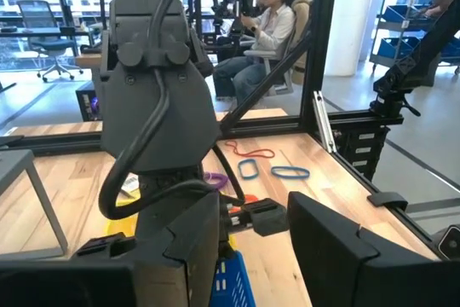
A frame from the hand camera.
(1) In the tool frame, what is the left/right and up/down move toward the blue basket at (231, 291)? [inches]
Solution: left: 0.4 in, down: 7.5 in
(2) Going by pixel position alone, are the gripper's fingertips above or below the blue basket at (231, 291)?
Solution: above
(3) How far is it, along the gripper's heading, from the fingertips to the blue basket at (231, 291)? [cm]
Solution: 14.1 cm
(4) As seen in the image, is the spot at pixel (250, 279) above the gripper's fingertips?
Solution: no
